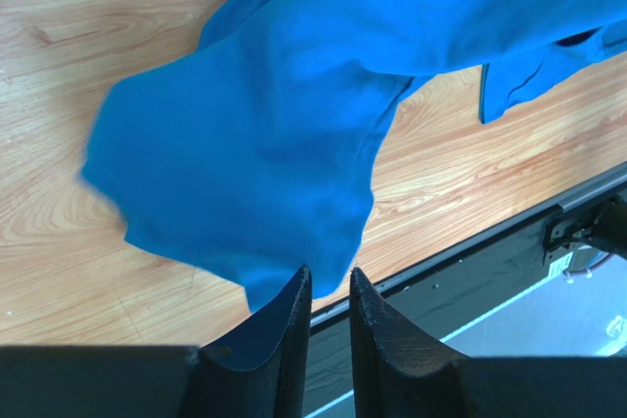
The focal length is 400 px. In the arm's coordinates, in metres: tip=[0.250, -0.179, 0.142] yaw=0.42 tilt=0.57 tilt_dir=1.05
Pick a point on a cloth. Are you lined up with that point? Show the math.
Cloth: at (248, 137)
Spot straight below the gripper: (246, 170)
Offset right in the picture ≈ 0.005 m
Offset up in the picture ≈ 0.016 m
Picture right, in the arm's axes = (cos(yaw), sin(yaw)) = (cos(0.42), sin(0.42)) = (0.913, 0.408)
Picture up, in the arm's axes = (-sin(yaw), cos(yaw)) = (-0.408, 0.913)
Move = offset right * picture right + offset up * picture up = 0.005 * (0.913, 0.408) + 0.016 * (-0.408, 0.913) = (-0.002, 0.017) m
Target = tip + move = (0.250, -0.179) + (-0.002, 0.017) = (0.248, -0.162) m
Length of the move = sqrt((-0.002)^2 + 0.017^2) = 0.017 m
Lined up (within 0.02 m)? 0.017 < 0.02, so yes
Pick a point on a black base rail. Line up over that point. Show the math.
Black base rail: at (505, 248)
Spot straight below the gripper: (246, 170)
Offset right in the picture ≈ 0.302 m
Offset up in the picture ≈ -0.171 m
Picture right, in the arm's axes = (cos(yaw), sin(yaw)) = (cos(0.42), sin(0.42)) = (0.913, 0.408)
Picture up, in the arm's axes = (-sin(yaw), cos(yaw)) = (-0.408, 0.913)
Move = offset right * picture right + offset up * picture up = 0.302 * (0.913, 0.408) + (-0.171) * (-0.408, 0.913) = (0.345, -0.033) m
Target = tip + move = (0.250, -0.179) + (0.345, -0.033) = (0.595, -0.212) m
Length of the move = sqrt(0.345^2 + (-0.033)^2) = 0.347 m
Lined up before the move (within 0.02 m)? 0.347 >= 0.02, so no
